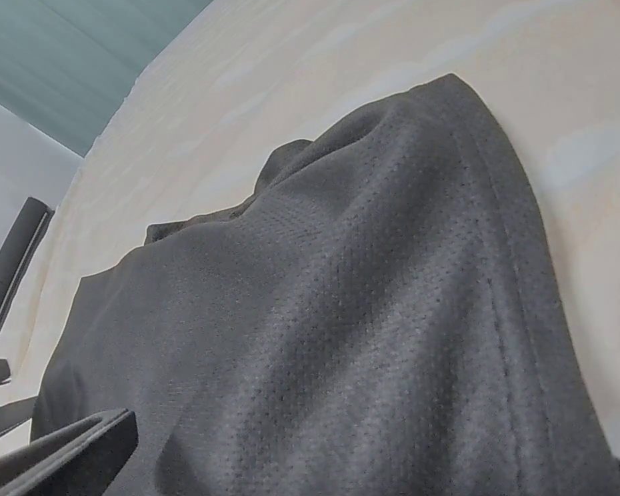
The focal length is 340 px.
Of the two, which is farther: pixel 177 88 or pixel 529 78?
pixel 177 88

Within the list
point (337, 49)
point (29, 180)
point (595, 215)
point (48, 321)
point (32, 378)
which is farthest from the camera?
point (29, 180)

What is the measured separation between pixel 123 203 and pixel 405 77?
329 millimetres

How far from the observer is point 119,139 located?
0.647m

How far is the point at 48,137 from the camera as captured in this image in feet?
6.414

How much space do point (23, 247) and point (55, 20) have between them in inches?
54.42

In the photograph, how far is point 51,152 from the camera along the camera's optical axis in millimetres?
1965

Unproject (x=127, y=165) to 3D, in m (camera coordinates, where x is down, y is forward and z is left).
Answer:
(-0.116, 0.442, 0.258)

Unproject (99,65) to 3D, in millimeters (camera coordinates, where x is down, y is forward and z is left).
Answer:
(-997, 1537, 1133)

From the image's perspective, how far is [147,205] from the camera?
29.0 cm

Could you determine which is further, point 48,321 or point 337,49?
point 48,321

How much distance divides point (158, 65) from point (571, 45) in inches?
44.31

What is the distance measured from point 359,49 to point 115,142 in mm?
675

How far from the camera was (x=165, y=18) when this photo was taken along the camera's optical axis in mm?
1332

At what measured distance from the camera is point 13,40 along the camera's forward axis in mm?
1320

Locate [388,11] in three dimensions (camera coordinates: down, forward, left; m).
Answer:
(-0.143, 0.184, -0.050)

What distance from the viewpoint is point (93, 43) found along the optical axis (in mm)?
1421

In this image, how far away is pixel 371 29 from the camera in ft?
0.607

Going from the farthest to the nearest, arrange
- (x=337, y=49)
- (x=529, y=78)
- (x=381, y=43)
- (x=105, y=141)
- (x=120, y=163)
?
(x=105, y=141), (x=120, y=163), (x=337, y=49), (x=381, y=43), (x=529, y=78)

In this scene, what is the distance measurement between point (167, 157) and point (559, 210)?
0.327 meters

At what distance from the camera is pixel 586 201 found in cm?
7.6

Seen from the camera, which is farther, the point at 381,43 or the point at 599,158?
the point at 381,43

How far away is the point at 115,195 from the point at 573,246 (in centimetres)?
46.0
